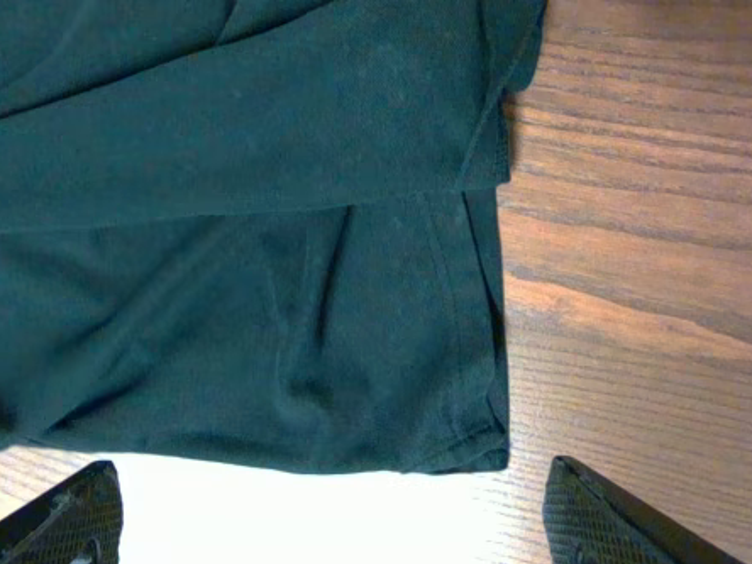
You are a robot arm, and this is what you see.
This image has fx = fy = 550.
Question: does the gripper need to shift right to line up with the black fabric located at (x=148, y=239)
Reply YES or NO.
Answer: NO

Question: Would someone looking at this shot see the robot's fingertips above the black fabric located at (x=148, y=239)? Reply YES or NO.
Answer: NO.

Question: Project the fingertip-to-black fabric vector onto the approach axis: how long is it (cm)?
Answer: About 18.4 cm.

